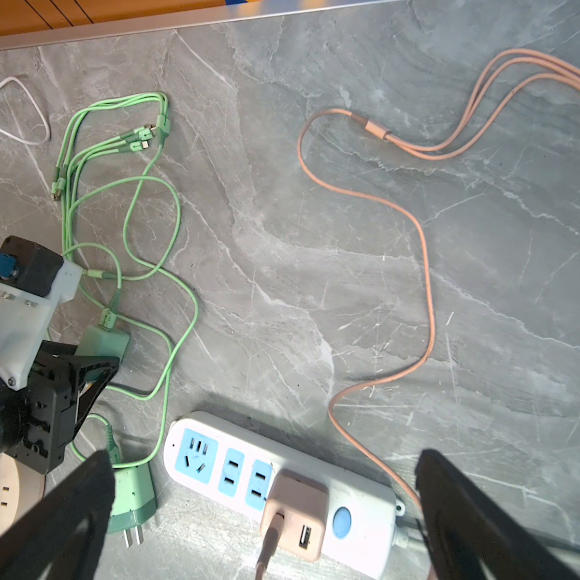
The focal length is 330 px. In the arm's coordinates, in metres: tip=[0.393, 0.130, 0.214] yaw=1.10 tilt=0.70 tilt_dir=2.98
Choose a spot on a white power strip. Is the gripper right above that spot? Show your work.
White power strip: pixel (225, 462)
Going straight down, the gripper lands at: (323, 391)
Error right in the picture ≈ -0.080 m
Error up in the picture ≈ -0.053 m
Picture right, in the arm's axes = (cos(yaw), sin(yaw)) = (cos(1.10), sin(1.10)) = (0.454, 0.891)
Picture up, in the arm's axes = (-sin(yaw), cos(yaw)) = (-0.891, 0.454)
Move = error right * picture right + error up * picture up = -0.080 * (0.454, 0.891) + (-0.053) * (-0.891, 0.454) = (0.011, -0.095) m
New position = tip + move = (0.393, 0.130) + (0.011, -0.095) = (0.404, 0.035) m
Length of the move = sqrt(0.011^2 + (-0.095)^2) = 0.096 m
Lined up (within 0.02 m)? 0.096 >= 0.02, so no
